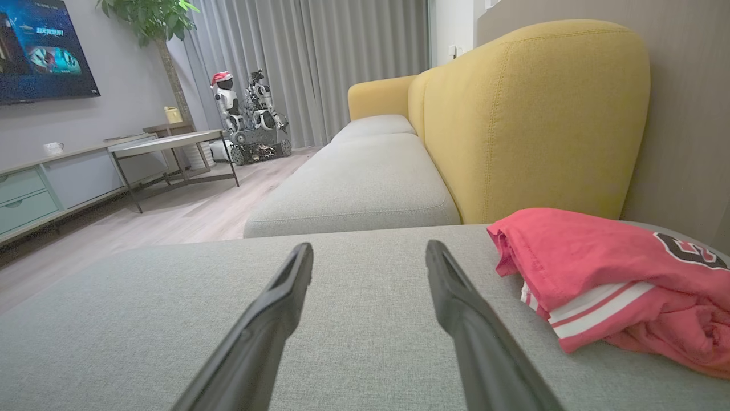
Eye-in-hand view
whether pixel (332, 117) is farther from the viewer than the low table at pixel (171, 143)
Yes
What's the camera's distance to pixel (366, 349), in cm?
25.7 centimetres
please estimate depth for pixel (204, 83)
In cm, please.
359.8 centimetres
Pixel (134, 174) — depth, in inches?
90.2 inches
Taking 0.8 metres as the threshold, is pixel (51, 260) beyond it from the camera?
Yes
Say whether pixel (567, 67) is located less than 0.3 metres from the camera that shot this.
No
